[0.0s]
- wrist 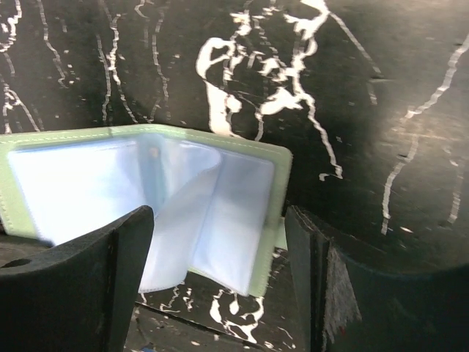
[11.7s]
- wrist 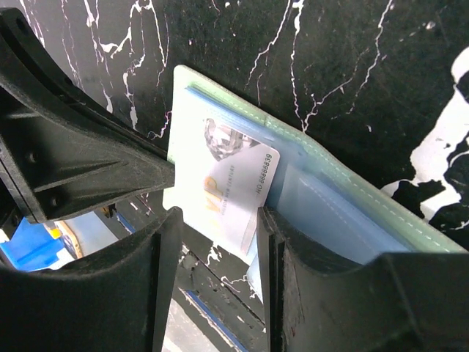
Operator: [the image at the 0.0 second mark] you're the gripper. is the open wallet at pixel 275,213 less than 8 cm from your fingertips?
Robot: Yes.
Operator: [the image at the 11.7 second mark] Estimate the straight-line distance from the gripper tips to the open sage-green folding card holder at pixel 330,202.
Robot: Looks like 5.8 cm.
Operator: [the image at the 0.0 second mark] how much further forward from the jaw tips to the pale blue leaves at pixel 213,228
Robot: 0.8 cm along the approach axis.
